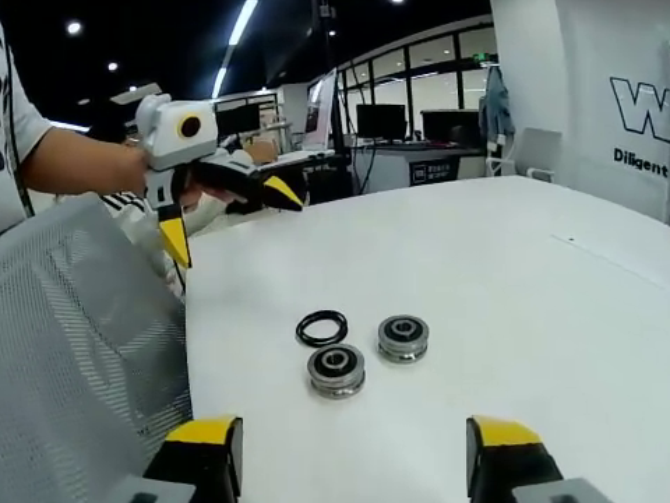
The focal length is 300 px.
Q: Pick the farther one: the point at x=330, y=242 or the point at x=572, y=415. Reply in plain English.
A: The point at x=330, y=242 is more distant.
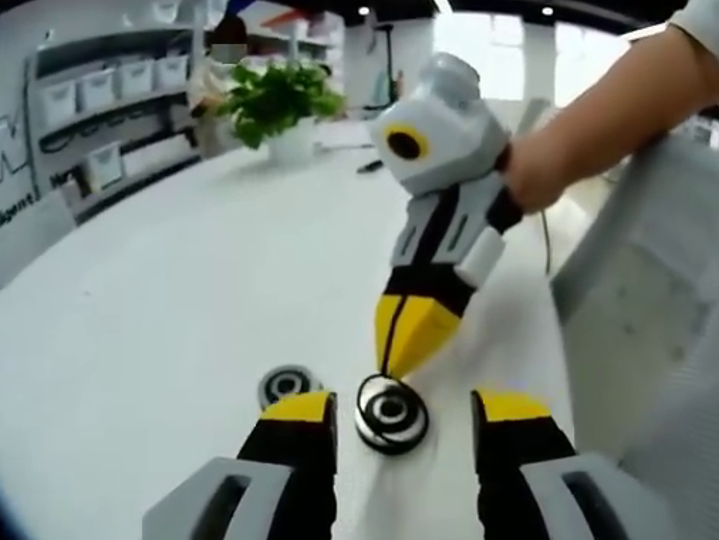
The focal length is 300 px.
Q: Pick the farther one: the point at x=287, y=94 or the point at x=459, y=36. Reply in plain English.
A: The point at x=459, y=36 is more distant.
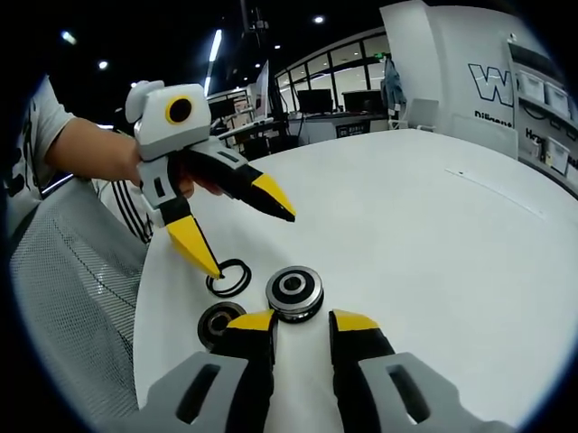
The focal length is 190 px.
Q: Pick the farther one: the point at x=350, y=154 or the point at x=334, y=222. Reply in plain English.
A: The point at x=350, y=154 is more distant.
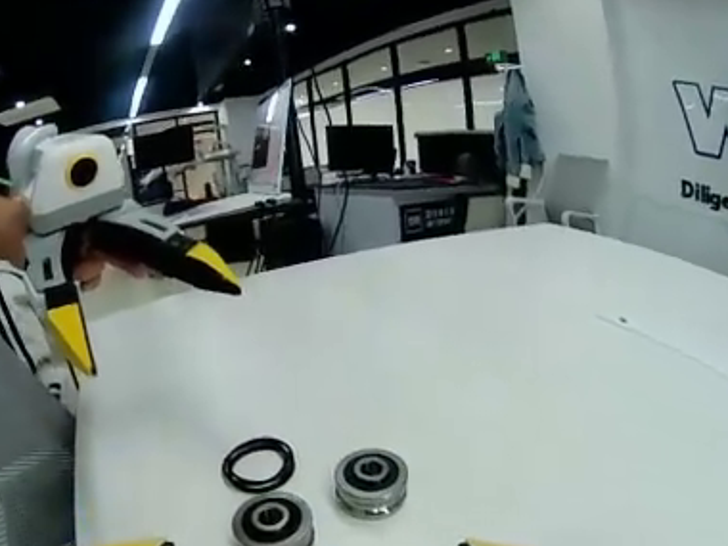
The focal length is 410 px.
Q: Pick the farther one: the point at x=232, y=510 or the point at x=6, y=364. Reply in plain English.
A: The point at x=6, y=364 is more distant.
